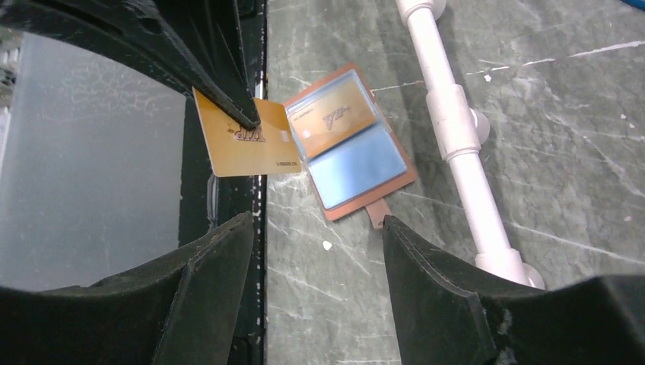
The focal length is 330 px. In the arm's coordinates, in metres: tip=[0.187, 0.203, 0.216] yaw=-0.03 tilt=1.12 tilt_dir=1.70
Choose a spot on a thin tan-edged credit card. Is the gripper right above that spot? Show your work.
Thin tan-edged credit card: at (258, 151)
Where the gripper would land: (387, 241)
Error right in the picture: about -0.051 m
Error up in the picture: about 0.048 m
Picture right, in the arm's axes = (cos(yaw), sin(yaw)) = (cos(-0.03), sin(-0.03)) = (1.000, -0.030)
Picture up, in the arm's axes = (-sin(yaw), cos(yaw)) = (0.030, 1.000)
Move = error right * picture right + error up * picture up = -0.051 * (1.000, -0.030) + 0.048 * (0.030, 1.000) = (-0.050, 0.050) m
Goal = tip + move = (0.187, 0.203) + (-0.050, 0.050) = (0.137, 0.253) m
Distance to move = sqrt((-0.050)^2 + 0.050^2) = 0.071 m
Lined up (within 0.02 m)? 0.071 >= 0.02, so no
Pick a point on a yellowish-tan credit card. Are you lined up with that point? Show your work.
Yellowish-tan credit card: at (332, 118)
Where the gripper would land: (387, 241)
Error right in the picture: about -0.052 m
Error up in the picture: about 0.133 m
Picture right, in the arm's axes = (cos(yaw), sin(yaw)) = (cos(-0.03), sin(-0.03)) = (1.000, -0.030)
Picture up, in the arm's axes = (-sin(yaw), cos(yaw)) = (0.030, 1.000)
Move = error right * picture right + error up * picture up = -0.052 * (1.000, -0.030) + 0.133 * (0.030, 1.000) = (-0.048, 0.135) m
Goal = tip + move = (0.187, 0.203) + (-0.048, 0.135) = (0.139, 0.338) m
Distance to move = sqrt((-0.048)^2 + 0.135^2) = 0.143 m
Lined up (within 0.02 m)? 0.143 >= 0.02, so no
